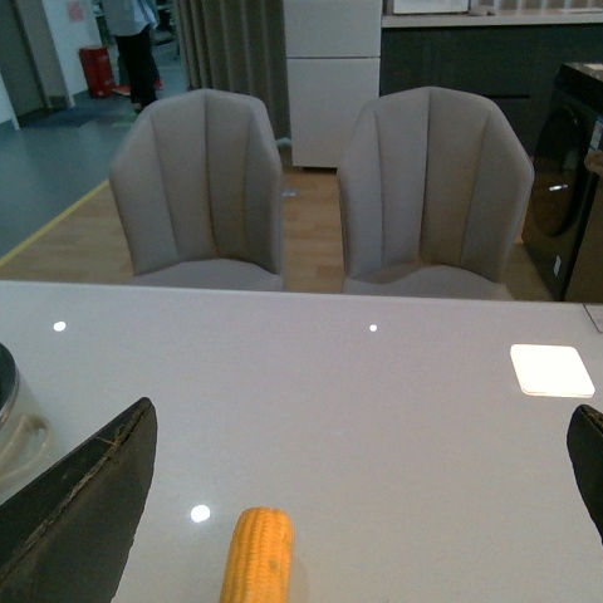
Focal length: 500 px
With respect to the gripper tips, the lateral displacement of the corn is 5.4 centimetres to the left.
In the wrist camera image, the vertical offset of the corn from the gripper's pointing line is 28.3 centimetres down.
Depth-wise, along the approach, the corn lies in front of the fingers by 15.9 centimetres.
